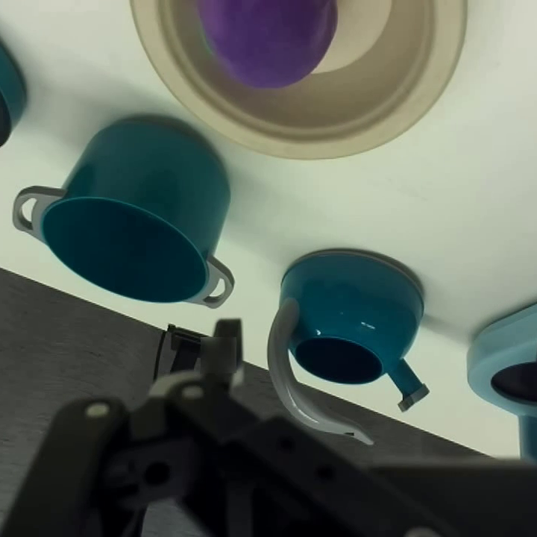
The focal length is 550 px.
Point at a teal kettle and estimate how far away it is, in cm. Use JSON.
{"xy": [352, 306], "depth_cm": 40.7}
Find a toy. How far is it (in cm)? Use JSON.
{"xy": [271, 42], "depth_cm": 21.9}
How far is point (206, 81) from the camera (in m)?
0.294
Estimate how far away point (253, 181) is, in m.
0.394
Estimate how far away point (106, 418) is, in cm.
10.4
